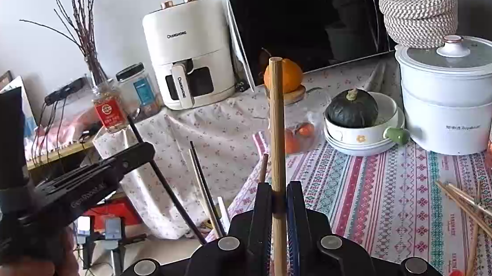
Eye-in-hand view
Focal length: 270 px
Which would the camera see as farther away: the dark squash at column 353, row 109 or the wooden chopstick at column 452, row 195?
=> dark squash
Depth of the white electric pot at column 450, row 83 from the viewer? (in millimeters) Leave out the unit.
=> 371
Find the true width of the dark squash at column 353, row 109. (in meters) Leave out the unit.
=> 0.103
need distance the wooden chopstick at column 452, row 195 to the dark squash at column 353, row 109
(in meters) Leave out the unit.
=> 0.243
